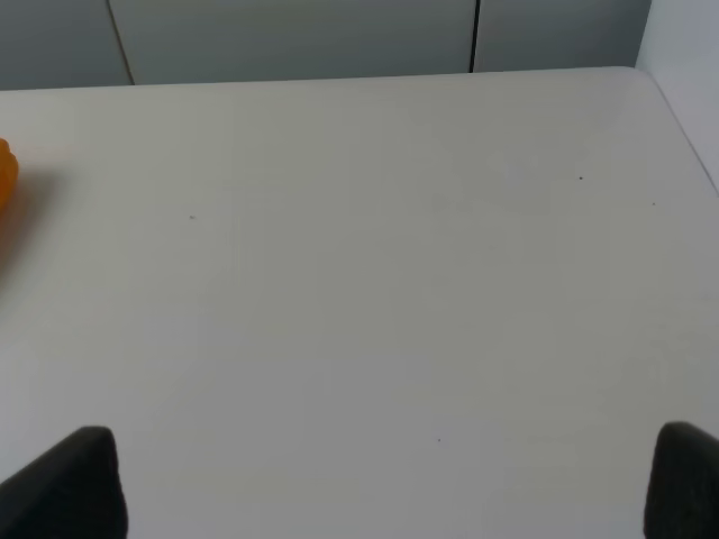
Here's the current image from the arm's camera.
- How much further from the camera does the surface at 18,258 appear to be than the surface at 401,411?
- Roughly 9.0 cm.
- At what distance from the camera does the surface at 337,453 appear?
- That's 40.0 cm.
- What's the as-the-crow-flies distance from the surface at 106,365 to the surface at 18,258?
- It's about 13.0 cm.
